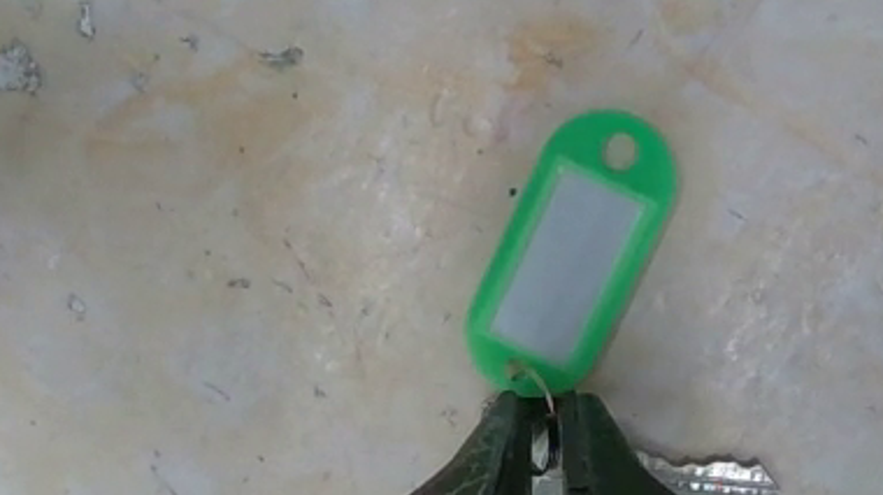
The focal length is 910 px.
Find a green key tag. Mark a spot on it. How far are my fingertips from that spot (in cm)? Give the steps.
Where the fingertips would meet: pixel (550, 408), depth ≈ 14.9 cm
Green key tag: pixel (575, 254), depth ≈ 14.7 cm
Forward = object depth - fingertip depth = 14.7 - 14.9 = -0.2 cm
Right of the fingertips ≈ 0.4 cm
Down from the fingertips ≈ -2.5 cm
Straight-line distance = sqrt(forward^2 + right^2 + down^2) = sqrt((-0.2)^2 + 0.4^2 + (-2.5)^2) = 2.5 cm
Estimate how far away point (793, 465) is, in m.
0.157
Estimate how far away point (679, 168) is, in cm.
14.5
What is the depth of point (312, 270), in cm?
15.0
